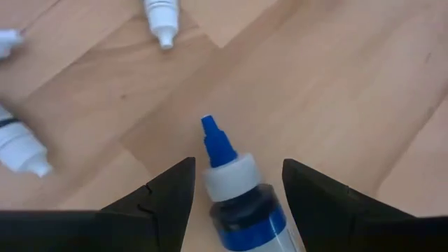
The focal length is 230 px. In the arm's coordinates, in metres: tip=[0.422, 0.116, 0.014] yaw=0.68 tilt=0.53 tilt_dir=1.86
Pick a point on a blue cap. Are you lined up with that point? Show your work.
Blue cap: at (222, 154)
Spot straight below the gripper: (244, 166)
Offset right in the picture ~ -0.010 m
Offset up in the picture ~ 0.005 m
Picture right, in the arm's axes = (cos(yaw), sin(yaw)) = (cos(0.68), sin(0.68)) = (0.778, 0.629)
Picture up, in the arm's axes = (-sin(yaw), cos(yaw)) = (-0.629, 0.778)
Move = offset right * picture right + offset up * picture up = -0.010 * (0.778, 0.629) + 0.005 * (-0.629, 0.778) = (-0.011, -0.002) m
Goal = tip + move = (0.422, 0.116) + (-0.011, -0.002) = (0.411, 0.114) m
Length of the move = sqrt((-0.011)**2 + (-0.002)**2) = 0.011 m
Lined up (within 0.02 m)? 0.011 < 0.02, so yes
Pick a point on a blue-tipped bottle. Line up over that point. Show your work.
Blue-tipped bottle: at (246, 212)
Spot straight below the gripper: (244, 166)
Offset right in the picture ~ -0.002 m
Offset up in the picture ~ -0.019 m
Picture right, in the arm's axes = (cos(yaw), sin(yaw)) = (cos(0.68), sin(0.68)) = (0.778, 0.629)
Picture up, in the arm's axes = (-sin(yaw), cos(yaw)) = (-0.629, 0.778)
Move = offset right * picture right + offset up * picture up = -0.002 * (0.778, 0.629) + (-0.019) * (-0.629, 0.778) = (0.010, -0.016) m
Goal = tip + move = (0.422, 0.116) + (0.010, -0.016) = (0.432, 0.100) m
Length of the move = sqrt(0.010**2 + (-0.016)**2) = 0.019 m
Lined up already (within 0.02 m)? 0.019 < 0.02, so yes
